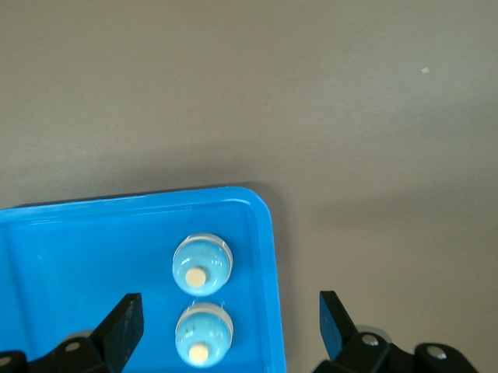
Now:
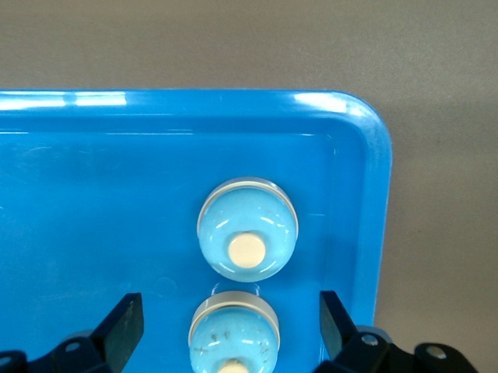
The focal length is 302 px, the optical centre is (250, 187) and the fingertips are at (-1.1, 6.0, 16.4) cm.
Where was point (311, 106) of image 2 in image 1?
[225, 195]
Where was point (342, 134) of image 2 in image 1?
[243, 207]
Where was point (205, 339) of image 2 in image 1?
[182, 332]
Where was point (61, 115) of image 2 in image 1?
[90, 211]
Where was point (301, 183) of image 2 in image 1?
[231, 232]
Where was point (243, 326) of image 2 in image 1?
[203, 322]
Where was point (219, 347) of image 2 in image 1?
[190, 336]
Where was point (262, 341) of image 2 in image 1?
[216, 331]
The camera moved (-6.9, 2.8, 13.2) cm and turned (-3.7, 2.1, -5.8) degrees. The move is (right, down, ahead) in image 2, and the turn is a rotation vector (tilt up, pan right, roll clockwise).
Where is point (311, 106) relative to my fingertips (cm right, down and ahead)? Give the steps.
In image 1: (225, 195)
Lens distortion: small
Corrected for the turn = (225, 195) rotated by (3.7, -2.1, 5.8) degrees = (214, 172)
Disparity in x = 214 − 311 = -97 px
Pixels from centre = 214 − 250 = -36 px
Depth = (focal length × move right − pixels from centre × move ahead) ÷ disparity = (302 × (-6.9) − (-36) × 13.2) ÷ (-97) = (-2083.8 − (-475.2)) ÷ (-97) = -1608.6 ÷ (-97) = 16.6 cm
Right of the camera = (x − centre x) × depth ÷ focal length = (311 − 250) × 16.6 ÷ 302 = 3.4 cm
Down from the camera = (y − centre y) × depth ÷ focal length = (106 − 187) × 16.6 ÷ 302 = -4.5 cm
From the fingertips = (right, down, depth) − fingertips = (3.4, -4.5, 16.6) − (-1.1, 6.0, 16.4) = (4.5, -10.5, 0.2) cm
Would closing now pinch that exact spot? no
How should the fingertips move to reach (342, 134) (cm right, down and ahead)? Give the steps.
In image 1: (243, 207)
Lens distortion: small
Corrected for the turn = (243, 207) rotated by (3.7, -2.1, 5.8) degrees = (231, 186)
Disparity in x = 231 − 342 = -111 px
Pixels from centre = 231 − 250 = -19 px
Depth = (focal length × move right − pixels from centre × move ahead) ÷ disparity = (302 × (-6.9) − (-19) × 13.2) ÷ (-111) = (-2083.8 − (-250.8)) ÷ (-111) = -1833 ÷ (-111) = 16.5 cm
Right of the camera = (x − centre x) × depth ÷ focal length = (342 − 250) × 16.5 ÷ 302 = 5.0 cm
Down from the camera = (y − centre y) × depth ÷ focal length = (134 − 187) × 16.5 ÷ 302 = -2.9 cm
From the fingertips = (right, down, depth) − fingertips = (5.0, -2.9, 16.5) − (-1.1, 6.0, 16.4) = (6.1, -8.9, 0.1) cm
Would closing now pinch that exact spot? no
